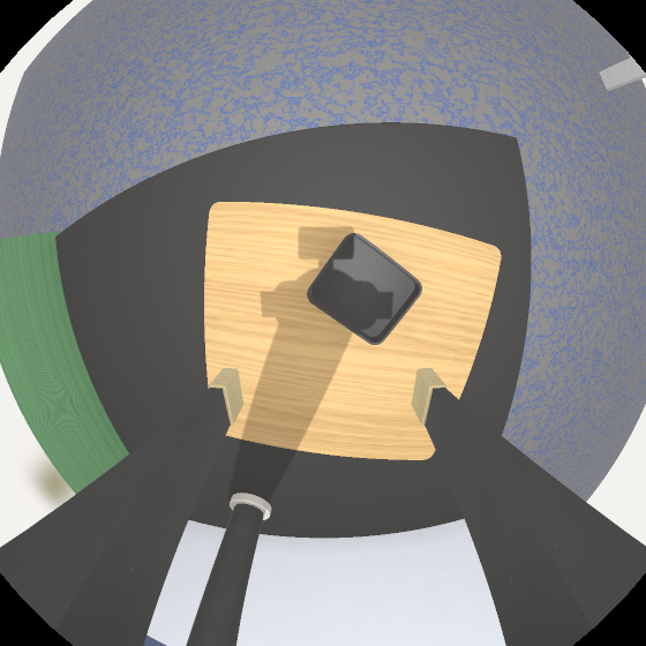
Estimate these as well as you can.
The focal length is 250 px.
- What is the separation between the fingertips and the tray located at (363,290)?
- About 197 mm from the tray located at (363,290).
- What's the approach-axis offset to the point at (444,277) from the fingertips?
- Around 190 mm to go.
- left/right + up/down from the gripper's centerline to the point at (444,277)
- The offset is 140 mm to the right and 32 mm up.
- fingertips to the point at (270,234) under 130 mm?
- No
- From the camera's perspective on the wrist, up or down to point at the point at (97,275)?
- It has to go up to point at the point at (97,275).
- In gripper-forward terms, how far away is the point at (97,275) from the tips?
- 211 mm or so.
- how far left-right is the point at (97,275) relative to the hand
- 381 mm to the left or so.
